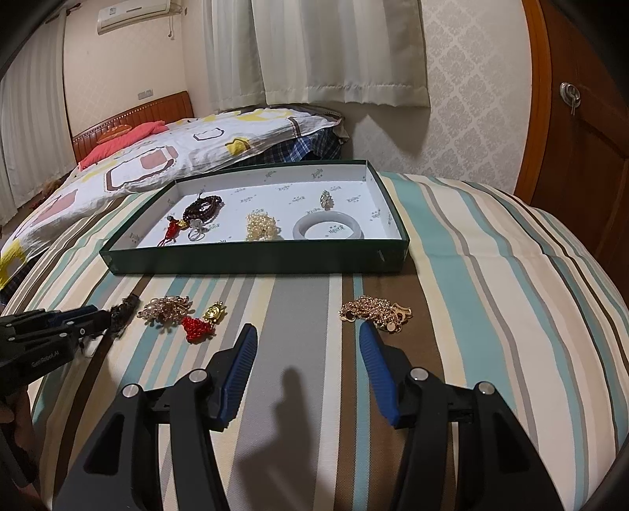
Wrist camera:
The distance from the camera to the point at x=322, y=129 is 81.8 cm.
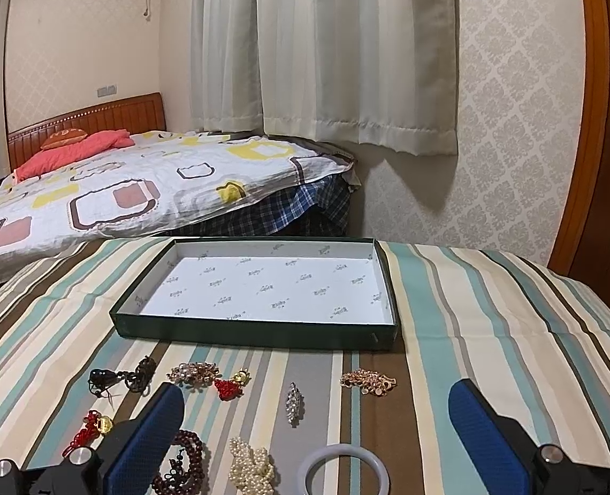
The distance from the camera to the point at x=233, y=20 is 119.1 cm.
